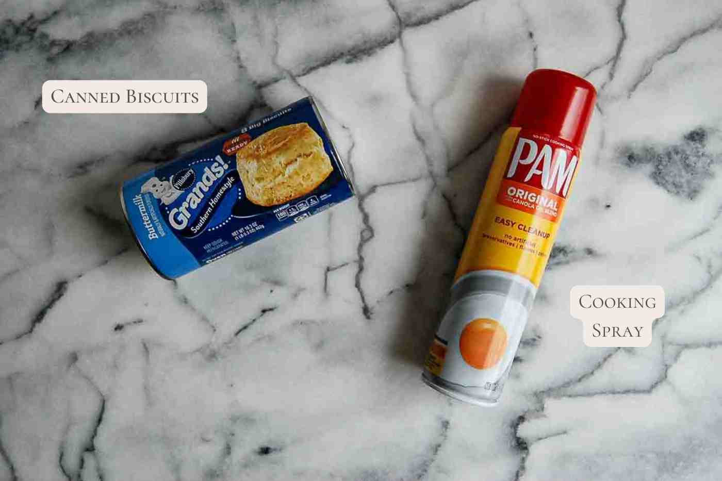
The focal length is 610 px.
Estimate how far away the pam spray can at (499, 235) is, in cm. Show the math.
Edge pixels: (568, 72), (458, 400)
Physical size ≈ 34.9 cm
Apparent size = √((568 − 458)² + (400 − 72)²) = 346 px
Depth = focal length × physical size / apparent size = 610 × 34.9 / 346 = 61.5 cm
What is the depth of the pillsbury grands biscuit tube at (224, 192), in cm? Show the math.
Edge pixels: (135, 237), (334, 146)
Physical size ≈ 21.1 cm
Apparent size = √((334 − 135)² + (237 − 146)²) = 219 px
Depth = focal length × physical size / apparent size = 610 × 21.1 / 219 = 58.8 cm
